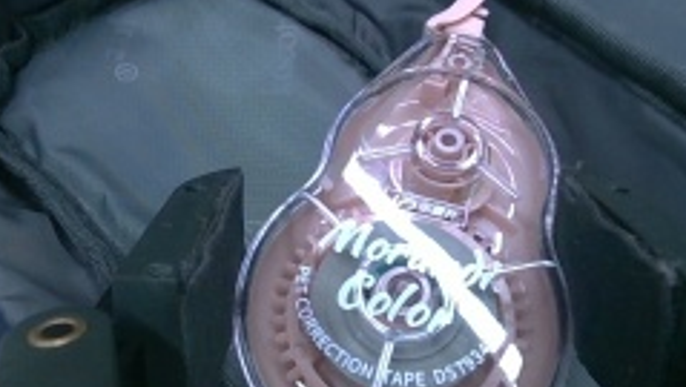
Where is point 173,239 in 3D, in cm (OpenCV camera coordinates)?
(-2.1, 0.6, 7.6)

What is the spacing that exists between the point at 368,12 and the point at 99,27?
0.266 feet

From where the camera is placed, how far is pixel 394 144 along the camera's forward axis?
0.302 ft

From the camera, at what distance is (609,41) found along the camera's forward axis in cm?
13.9

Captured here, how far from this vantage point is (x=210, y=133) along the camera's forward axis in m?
0.173

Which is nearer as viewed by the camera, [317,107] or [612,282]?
[612,282]

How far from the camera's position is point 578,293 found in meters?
0.085

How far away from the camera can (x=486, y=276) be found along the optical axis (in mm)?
82

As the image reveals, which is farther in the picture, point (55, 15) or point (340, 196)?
point (55, 15)

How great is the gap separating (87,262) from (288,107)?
0.067 meters

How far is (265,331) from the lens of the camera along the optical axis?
0.082 meters

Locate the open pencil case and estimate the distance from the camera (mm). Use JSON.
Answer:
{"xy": [93, 73], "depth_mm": 177}

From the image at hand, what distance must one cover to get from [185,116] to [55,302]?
63 mm

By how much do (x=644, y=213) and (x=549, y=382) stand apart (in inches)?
0.99

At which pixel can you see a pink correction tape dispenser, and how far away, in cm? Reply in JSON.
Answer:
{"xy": [403, 293], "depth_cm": 8.0}

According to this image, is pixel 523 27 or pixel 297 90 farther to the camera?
pixel 297 90

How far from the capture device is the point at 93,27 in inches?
7.29

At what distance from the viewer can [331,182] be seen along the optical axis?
89mm

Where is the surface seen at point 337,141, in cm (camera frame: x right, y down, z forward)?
(-0.1, -0.8, 9.3)
